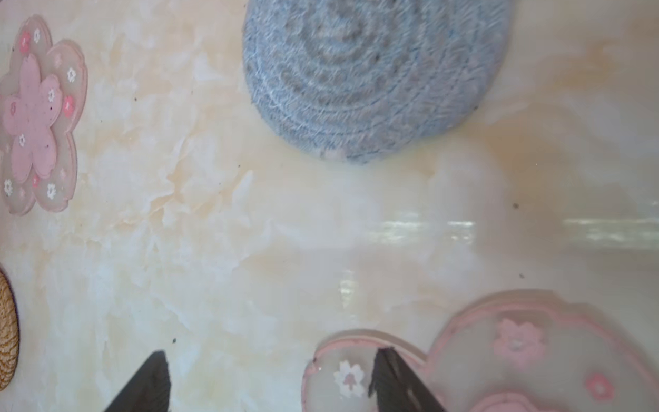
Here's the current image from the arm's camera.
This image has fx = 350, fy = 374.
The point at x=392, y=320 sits 149 millimetres from the camera.
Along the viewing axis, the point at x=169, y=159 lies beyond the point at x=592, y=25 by 75 millimetres.
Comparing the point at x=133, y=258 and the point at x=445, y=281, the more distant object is the point at x=133, y=258.
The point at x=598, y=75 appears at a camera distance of 119 millimetres.
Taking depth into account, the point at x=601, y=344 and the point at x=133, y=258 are 221 millimetres apart.
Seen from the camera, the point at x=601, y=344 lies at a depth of 125 millimetres.
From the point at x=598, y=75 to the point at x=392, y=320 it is 102 millimetres.
